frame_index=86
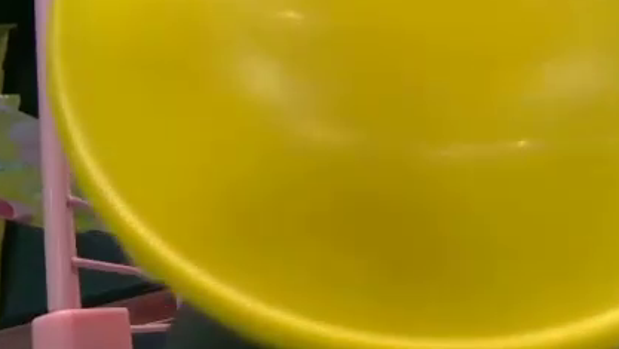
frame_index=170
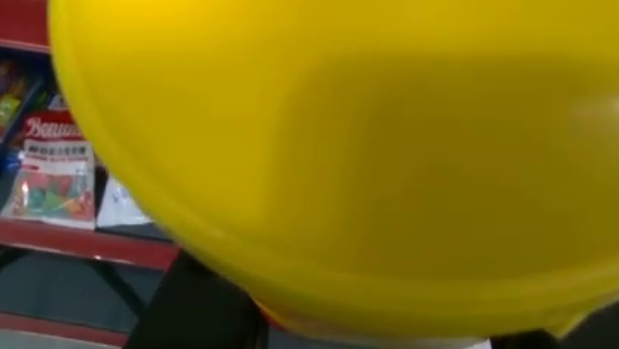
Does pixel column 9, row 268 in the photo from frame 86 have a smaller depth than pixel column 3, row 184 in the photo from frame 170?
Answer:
Yes.
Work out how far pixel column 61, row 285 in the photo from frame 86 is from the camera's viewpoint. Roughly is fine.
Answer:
6 in.
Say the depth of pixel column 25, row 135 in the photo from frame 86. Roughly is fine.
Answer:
10 in.
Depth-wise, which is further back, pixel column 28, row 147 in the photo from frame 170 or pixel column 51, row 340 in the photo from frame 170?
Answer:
Pixel column 51, row 340 in the photo from frame 170.
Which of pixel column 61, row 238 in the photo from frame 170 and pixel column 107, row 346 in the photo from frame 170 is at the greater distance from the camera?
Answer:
Pixel column 107, row 346 in the photo from frame 170.
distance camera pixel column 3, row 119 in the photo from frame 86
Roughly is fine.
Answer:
10 in.
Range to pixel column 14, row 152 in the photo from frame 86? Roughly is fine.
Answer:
11 in.
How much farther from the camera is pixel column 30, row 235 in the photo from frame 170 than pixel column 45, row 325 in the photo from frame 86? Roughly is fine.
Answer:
21 in.
